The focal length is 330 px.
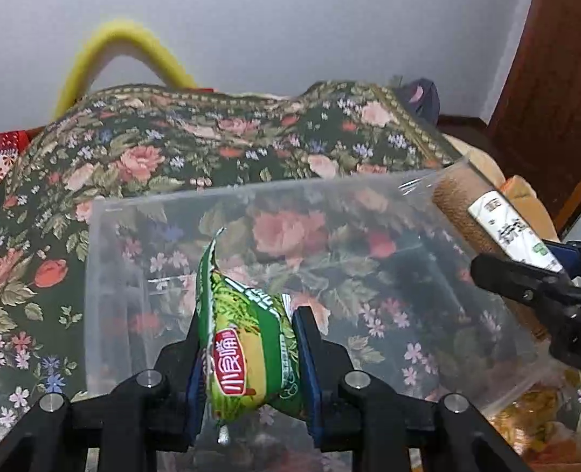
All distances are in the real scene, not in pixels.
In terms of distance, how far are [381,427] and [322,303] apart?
0.530 feet

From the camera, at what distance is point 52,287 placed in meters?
0.189

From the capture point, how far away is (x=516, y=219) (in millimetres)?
146

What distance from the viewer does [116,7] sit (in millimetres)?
830

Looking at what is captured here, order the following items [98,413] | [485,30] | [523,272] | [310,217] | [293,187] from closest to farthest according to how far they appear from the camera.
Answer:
[98,413]
[523,272]
[293,187]
[310,217]
[485,30]

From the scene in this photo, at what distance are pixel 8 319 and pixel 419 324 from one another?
0.974 feet

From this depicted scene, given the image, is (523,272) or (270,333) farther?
(523,272)

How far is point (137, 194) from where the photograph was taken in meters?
0.252

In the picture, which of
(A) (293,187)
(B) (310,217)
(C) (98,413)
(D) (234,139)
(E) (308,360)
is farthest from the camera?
(D) (234,139)

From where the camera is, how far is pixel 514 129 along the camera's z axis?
166.6cm

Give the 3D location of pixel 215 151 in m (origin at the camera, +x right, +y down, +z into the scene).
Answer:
(-0.072, -0.083, 0.313)

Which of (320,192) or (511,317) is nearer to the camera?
(320,192)

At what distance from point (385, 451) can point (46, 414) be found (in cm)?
7.3

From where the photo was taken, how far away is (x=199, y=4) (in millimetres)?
947

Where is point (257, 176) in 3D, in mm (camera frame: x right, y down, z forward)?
(-30, -55, 302)

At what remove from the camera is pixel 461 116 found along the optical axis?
1.872 m

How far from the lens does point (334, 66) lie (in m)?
1.345

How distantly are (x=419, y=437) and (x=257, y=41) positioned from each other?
4.464 feet

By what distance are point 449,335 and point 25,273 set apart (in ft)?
1.068

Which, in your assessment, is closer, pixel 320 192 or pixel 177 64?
pixel 320 192

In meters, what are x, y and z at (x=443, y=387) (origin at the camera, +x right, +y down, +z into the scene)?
(0.107, 0.103, 0.193)

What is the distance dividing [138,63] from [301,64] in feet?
2.222

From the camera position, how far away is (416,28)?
51.07 inches
